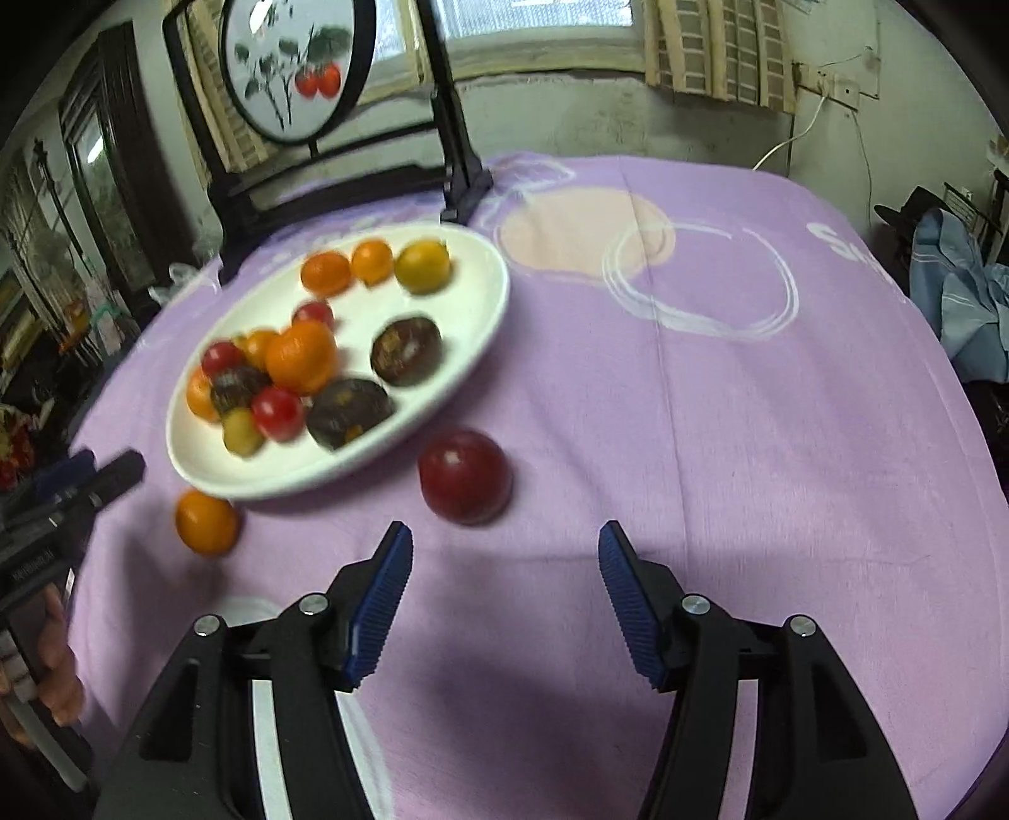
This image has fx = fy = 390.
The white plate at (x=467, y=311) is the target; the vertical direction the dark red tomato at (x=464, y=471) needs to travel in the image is up.
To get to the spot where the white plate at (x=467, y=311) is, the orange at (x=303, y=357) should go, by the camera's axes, 4 inches to the right, 1 inch up and 2 inches forward.
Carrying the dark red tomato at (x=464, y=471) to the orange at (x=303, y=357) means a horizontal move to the left in the frame.
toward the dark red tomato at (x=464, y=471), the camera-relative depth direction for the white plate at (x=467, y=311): closer
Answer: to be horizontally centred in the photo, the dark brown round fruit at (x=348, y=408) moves right.
